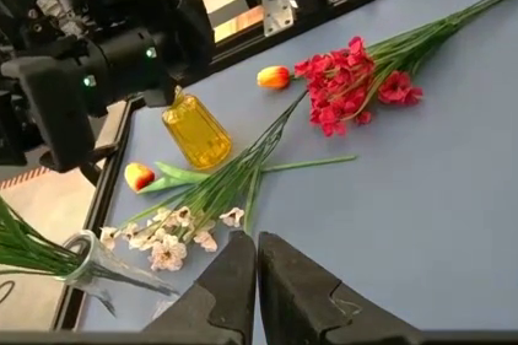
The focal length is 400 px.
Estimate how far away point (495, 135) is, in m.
0.36
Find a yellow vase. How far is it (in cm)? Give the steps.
Location: (195, 130)
Edges: (175, 140), (210, 113)
Size in pixels = sqrt((210 - 175)^2 + (140 - 113)^2) = 44 px
Actual size: about 5.6 cm
Depth = focal length * actual size / size in pixels = 400 * 5.6 / 44 = 50.9 cm
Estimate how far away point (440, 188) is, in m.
0.35
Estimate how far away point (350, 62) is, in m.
0.42
